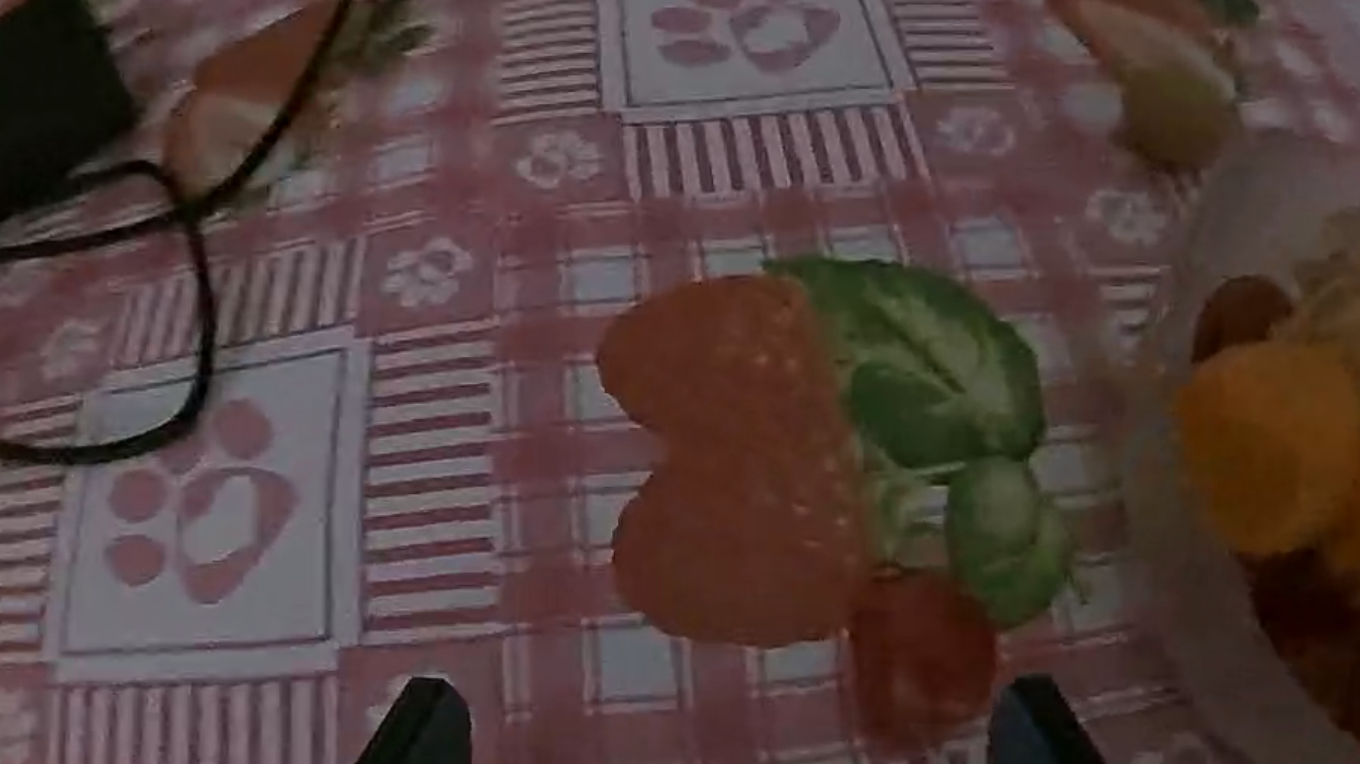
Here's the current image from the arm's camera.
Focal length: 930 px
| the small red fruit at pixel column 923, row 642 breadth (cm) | 2.4 |
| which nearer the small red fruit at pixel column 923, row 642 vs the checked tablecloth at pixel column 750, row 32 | small red fruit |
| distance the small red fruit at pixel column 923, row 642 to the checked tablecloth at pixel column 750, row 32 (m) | 0.159 |
